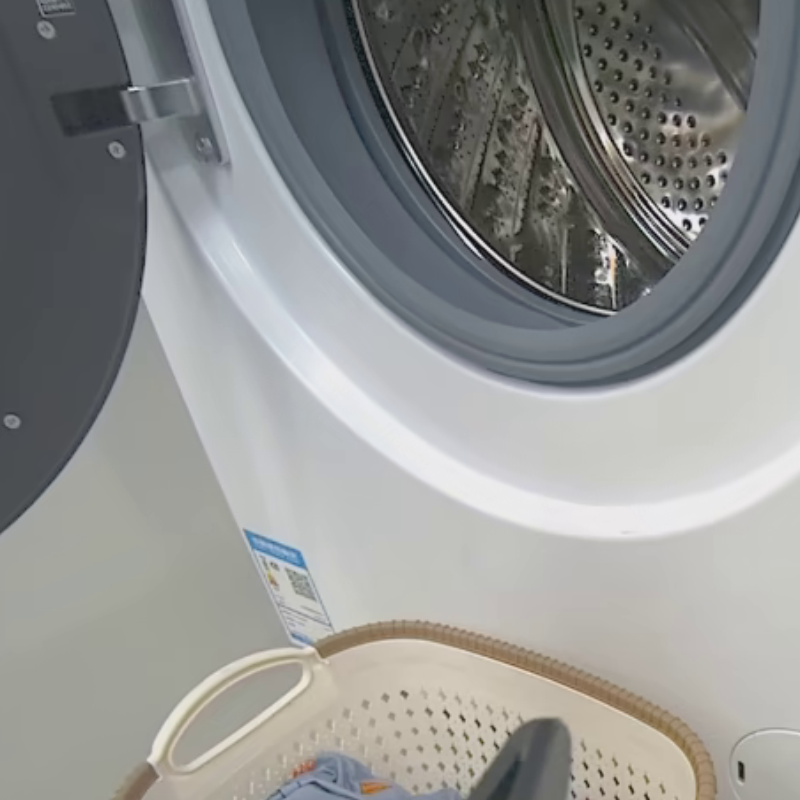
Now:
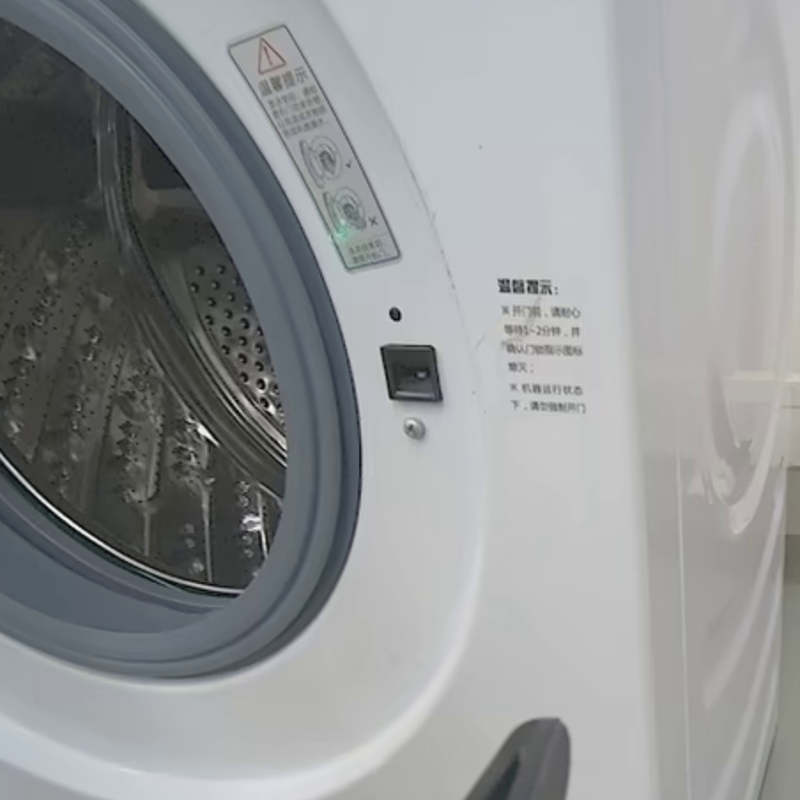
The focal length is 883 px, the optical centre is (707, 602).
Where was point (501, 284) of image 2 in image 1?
out of view
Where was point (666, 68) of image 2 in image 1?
out of view
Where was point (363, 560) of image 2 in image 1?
[799, 251]
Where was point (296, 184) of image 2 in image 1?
out of view
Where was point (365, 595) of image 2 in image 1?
[789, 297]
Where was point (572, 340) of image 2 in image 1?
out of view
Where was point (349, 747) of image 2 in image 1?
[729, 479]
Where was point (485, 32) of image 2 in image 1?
out of view
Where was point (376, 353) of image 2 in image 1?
out of view
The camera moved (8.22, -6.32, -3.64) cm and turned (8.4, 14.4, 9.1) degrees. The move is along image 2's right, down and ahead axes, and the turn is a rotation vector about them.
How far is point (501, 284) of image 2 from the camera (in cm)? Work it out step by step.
Same point in image 1: out of view, so can't triangulate
Depth ≈ 29.3 cm
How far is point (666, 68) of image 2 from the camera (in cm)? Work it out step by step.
Same point in image 1: out of view, so can't triangulate
Depth ≈ 29.7 cm
